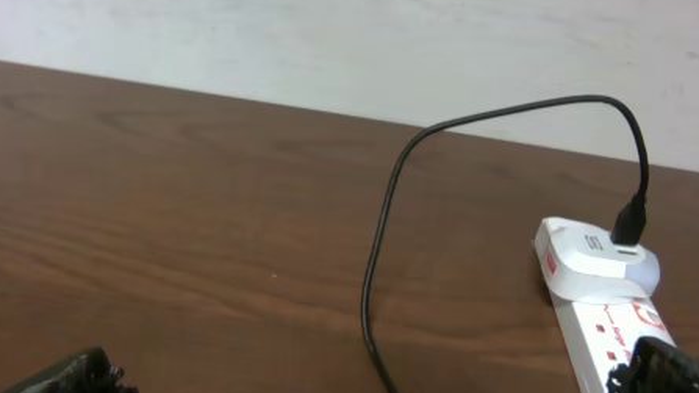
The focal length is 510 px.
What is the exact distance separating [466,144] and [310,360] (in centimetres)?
35.5

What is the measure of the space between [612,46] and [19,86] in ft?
2.182

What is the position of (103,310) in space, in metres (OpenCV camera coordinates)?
(-0.151, 0.070, 0.313)

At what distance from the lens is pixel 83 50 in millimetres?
613

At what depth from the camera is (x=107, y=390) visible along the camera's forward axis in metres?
0.085

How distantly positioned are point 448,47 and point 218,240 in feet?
1.123

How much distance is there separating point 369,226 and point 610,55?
0.348m

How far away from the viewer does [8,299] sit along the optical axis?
31.3cm

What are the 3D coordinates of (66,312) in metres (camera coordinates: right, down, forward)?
(-0.172, 0.071, 0.309)

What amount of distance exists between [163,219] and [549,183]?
36.7 cm

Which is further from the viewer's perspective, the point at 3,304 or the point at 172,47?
the point at 172,47

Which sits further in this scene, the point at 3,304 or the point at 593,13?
the point at 593,13

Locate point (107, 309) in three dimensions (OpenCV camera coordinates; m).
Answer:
(-0.150, 0.070, 0.315)

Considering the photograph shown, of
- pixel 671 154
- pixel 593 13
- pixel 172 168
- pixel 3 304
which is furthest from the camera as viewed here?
pixel 671 154

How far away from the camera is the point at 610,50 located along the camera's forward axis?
54.7 cm

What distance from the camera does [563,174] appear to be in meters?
0.535

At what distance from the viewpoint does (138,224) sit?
0.390m

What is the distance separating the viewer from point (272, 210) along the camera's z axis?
0.425 meters

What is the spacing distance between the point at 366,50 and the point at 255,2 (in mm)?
134

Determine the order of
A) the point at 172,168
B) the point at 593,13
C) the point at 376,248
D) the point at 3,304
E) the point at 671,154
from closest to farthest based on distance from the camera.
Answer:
the point at 3,304
the point at 376,248
the point at 172,168
the point at 593,13
the point at 671,154

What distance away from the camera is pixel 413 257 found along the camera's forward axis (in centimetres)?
38.8

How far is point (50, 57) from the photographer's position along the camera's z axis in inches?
24.45
